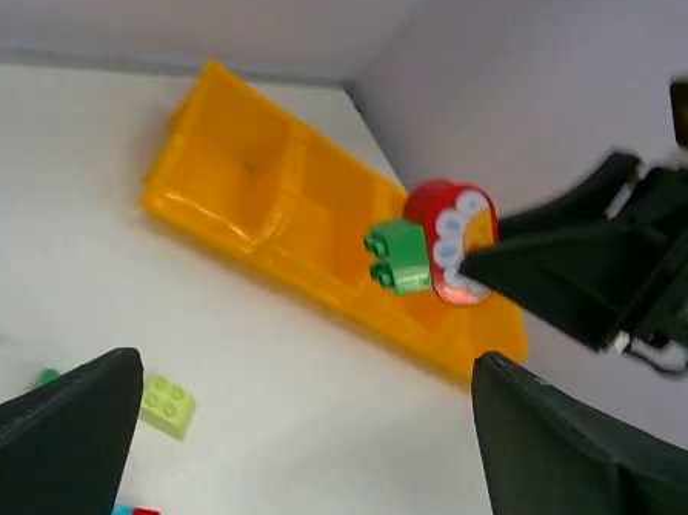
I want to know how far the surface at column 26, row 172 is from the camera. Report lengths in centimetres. Somewhere near 50.0 cm.
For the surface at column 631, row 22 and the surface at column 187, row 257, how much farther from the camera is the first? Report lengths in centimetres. Estimated 19.6 cm.
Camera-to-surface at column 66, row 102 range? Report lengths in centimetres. Roughly 56.8 cm.
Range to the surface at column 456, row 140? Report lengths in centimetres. 92.9 cm from the camera.
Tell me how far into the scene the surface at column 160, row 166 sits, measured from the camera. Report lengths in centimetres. It's about 56.0 cm away.
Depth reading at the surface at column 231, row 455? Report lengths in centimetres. 48.8 cm, roughly.
